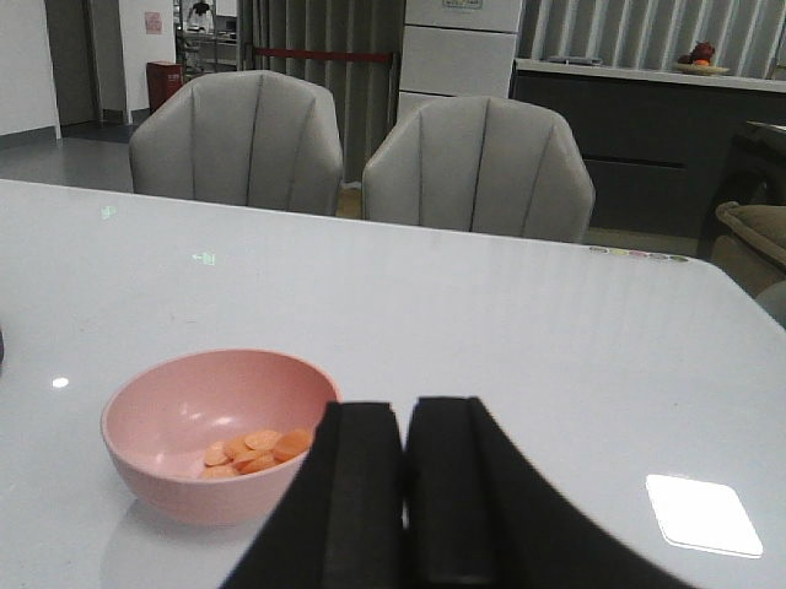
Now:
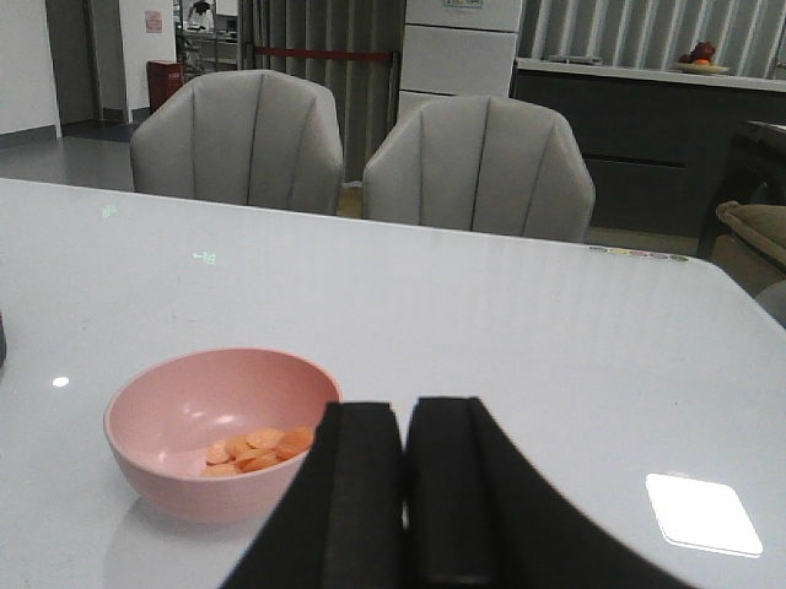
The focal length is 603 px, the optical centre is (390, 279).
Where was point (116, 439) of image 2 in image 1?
[113, 441]
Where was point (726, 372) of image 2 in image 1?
[726, 372]
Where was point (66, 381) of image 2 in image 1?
[66, 381]
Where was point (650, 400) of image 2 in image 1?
[650, 401]
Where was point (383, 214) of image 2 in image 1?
[383, 214]
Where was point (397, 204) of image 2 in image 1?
[396, 204]
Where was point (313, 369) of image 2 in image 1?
[312, 371]
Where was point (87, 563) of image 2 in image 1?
[85, 566]
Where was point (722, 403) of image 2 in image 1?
[722, 403]
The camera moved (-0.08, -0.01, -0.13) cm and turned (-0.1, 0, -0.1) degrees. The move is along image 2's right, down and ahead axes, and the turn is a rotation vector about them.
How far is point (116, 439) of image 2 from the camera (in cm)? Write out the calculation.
Same point in image 1: (113, 441)
Lens distortion: small
Without the rotation = (113, 441) rotated by (0.1, 0, 0.1) degrees = (113, 439)
Shift in x = 113 - 116 = -3 px, too small to triangulate
Estimated depth ~ 32.9 cm
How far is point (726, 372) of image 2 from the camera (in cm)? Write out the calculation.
Same point in image 1: (726, 372)
Lens distortion: small
Without the rotation = (726, 372) rotated by (0.1, 0, 0.1) degrees = (726, 372)
Shift in x = 726 - 726 = 0 px, too small to triangulate
Estimated depth ~ 56.4 cm
